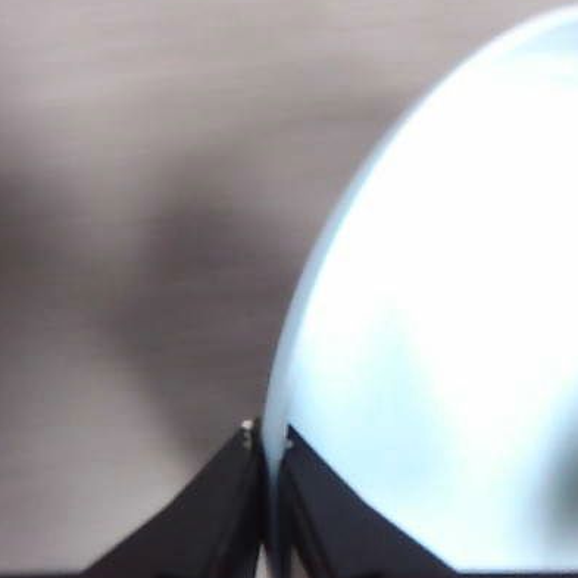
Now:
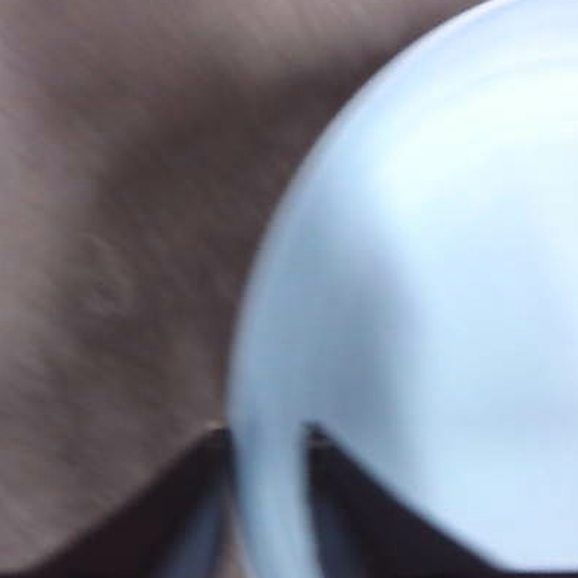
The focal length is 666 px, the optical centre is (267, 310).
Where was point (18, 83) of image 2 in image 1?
out of view
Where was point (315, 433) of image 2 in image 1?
on the gripper
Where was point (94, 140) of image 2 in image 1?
out of view
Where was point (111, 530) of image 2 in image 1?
on the gripper
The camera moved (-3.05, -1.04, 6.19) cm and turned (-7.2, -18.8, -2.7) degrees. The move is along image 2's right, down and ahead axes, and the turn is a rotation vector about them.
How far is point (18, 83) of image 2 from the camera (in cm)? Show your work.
Match in image 1: out of view, so can't triangulate
Depth ≈ 19.7 cm
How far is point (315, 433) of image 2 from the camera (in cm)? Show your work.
Match in image 1: it moves with the camera, so can't triangulate
Depth ≈ 12.5 cm
